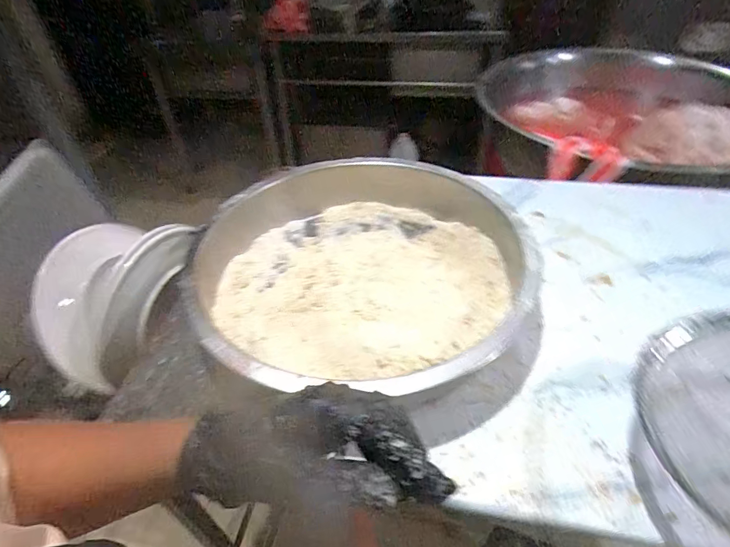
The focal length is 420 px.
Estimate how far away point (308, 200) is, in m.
0.457
